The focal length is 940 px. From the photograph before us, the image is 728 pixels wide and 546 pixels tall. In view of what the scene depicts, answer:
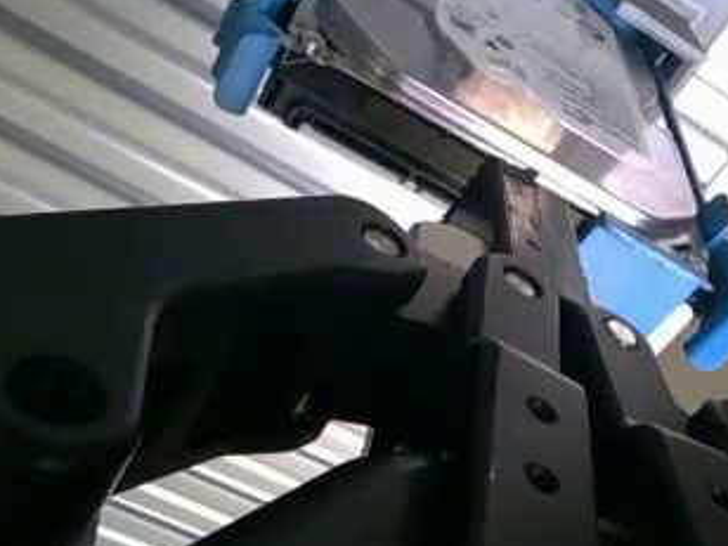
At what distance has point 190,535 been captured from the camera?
482 millimetres

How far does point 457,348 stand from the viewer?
107mm

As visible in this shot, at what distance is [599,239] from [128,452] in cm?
12.3

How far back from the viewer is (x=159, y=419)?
96 millimetres

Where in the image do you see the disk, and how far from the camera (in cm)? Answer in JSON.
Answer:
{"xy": [485, 48], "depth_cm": 20.1}

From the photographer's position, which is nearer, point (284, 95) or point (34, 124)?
point (284, 95)

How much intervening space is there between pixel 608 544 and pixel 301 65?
10.6cm

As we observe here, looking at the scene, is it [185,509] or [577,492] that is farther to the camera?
[185,509]

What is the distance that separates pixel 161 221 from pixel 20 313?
0.070 ft

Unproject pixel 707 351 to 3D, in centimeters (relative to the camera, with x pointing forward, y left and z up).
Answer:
(18.4, -7.0, -1.6)

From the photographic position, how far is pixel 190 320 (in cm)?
9.3

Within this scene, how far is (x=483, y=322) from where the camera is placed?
0.106 m

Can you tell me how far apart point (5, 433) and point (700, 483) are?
6.4 centimetres

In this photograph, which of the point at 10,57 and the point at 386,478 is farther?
the point at 10,57

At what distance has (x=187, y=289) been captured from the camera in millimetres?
91

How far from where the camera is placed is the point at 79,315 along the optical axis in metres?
0.082

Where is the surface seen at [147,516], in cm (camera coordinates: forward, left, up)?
(47.7, 10.4, -11.9)

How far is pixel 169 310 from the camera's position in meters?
0.089
